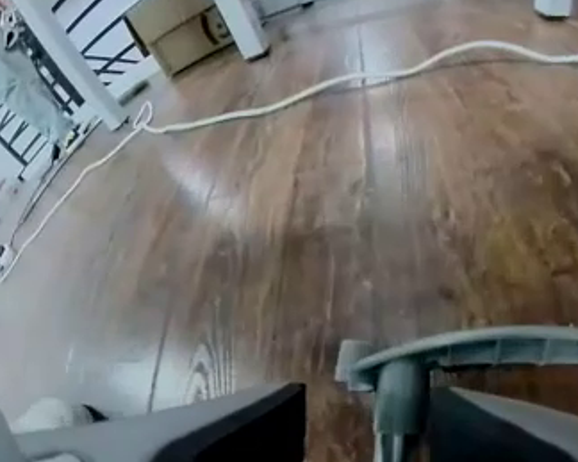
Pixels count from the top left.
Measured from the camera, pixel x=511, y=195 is 14.6 centimetres away.
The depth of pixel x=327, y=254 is 19.4 centimetres.
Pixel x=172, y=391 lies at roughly 18.7 centimetres from the camera.
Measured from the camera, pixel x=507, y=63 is 23.0 centimetres away.
